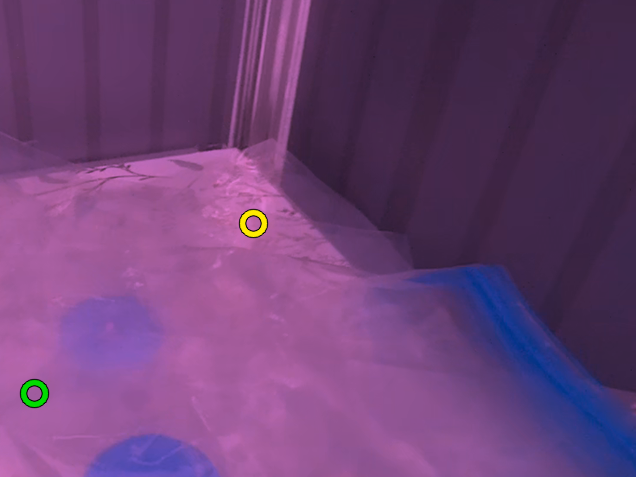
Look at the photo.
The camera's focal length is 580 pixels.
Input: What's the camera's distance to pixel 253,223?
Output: I'd estimate 44.2 centimetres.
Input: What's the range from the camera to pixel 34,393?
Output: Approximately 25.5 centimetres.
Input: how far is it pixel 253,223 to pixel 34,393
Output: Looks like 22.1 centimetres.
